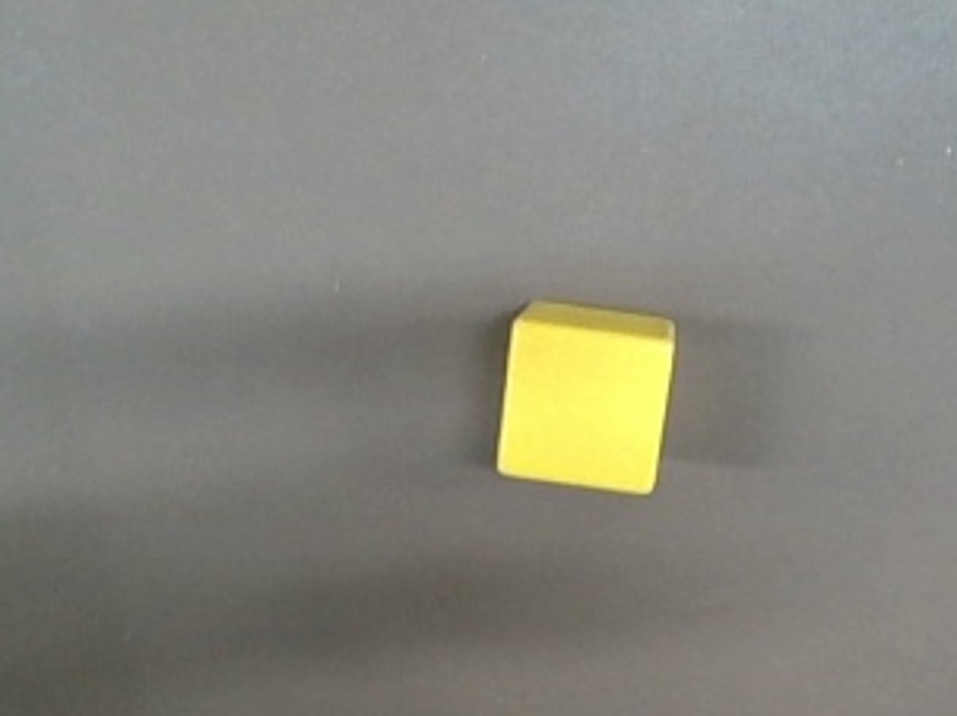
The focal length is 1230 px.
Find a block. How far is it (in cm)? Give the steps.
Position in the image: (587, 369)
Edges: (507, 386), (667, 408)
Apparent size = sqrt((667 - 507)^2 + (408 - 386)^2) = 162 px
Actual size ≈ 5.0 cm
Distance from the camera = focal length * actual size / apparent size = 1230 * 5.0 / 162 = 38.0 cm
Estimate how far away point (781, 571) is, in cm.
43.7
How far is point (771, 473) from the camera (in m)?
0.427
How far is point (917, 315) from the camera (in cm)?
41.0
